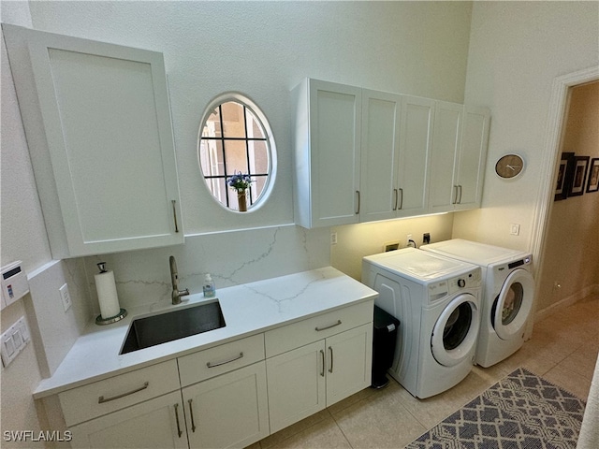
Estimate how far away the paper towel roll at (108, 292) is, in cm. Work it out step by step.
Edge pixels: (103, 272), (112, 318)
Physical size ≈ 26.1 cm
Size in the image = √((112 - 103)² + (318 - 272)²) = 47 px
Focal length ≈ 250 px
Distance = focal length · physical size / size in the image = 250 · 26.1 / 47 = 138.8 cm
